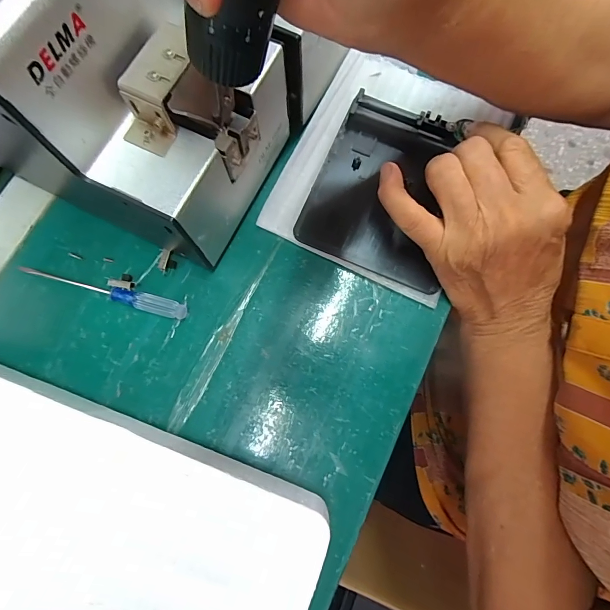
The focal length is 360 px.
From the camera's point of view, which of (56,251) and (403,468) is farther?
(403,468)

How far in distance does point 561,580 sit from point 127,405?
11.86 inches

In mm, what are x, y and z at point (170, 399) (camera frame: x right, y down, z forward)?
(-91, 64, 244)

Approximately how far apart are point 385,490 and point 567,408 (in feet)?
0.903

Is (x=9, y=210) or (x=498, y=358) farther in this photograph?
(x=9, y=210)

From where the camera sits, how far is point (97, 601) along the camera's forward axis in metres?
0.197

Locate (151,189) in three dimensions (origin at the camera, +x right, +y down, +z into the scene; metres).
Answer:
(-0.081, -0.061, 0.190)

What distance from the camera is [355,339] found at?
0.252 m

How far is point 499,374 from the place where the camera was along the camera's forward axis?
0.813 ft

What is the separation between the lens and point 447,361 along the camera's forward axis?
0.368 meters

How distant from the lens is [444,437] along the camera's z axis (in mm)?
370

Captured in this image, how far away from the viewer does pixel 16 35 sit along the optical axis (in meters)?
0.137

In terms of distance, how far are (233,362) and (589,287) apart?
0.234 m

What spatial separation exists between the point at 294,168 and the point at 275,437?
0.191m

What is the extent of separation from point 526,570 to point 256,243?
286 mm

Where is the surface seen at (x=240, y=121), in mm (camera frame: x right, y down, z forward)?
(-37, -106, 209)

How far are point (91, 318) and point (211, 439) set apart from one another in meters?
0.121

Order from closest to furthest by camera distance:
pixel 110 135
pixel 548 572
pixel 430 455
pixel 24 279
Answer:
pixel 110 135
pixel 548 572
pixel 24 279
pixel 430 455

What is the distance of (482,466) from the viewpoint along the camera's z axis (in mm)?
257

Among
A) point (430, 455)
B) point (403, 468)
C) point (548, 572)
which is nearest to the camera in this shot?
point (548, 572)

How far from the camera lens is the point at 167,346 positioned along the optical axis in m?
0.252

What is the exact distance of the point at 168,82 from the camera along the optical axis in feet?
0.579

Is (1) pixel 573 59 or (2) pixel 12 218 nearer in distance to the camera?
(1) pixel 573 59
